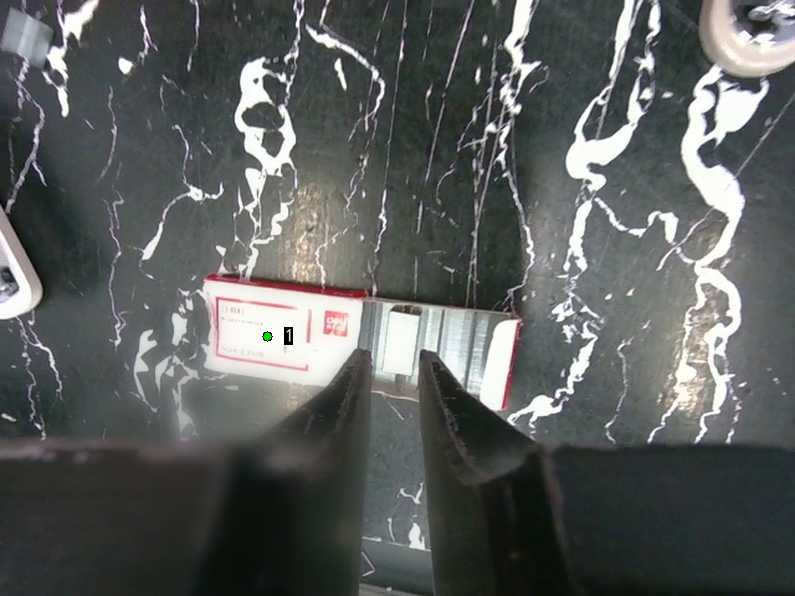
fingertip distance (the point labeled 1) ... 2.9 inches.
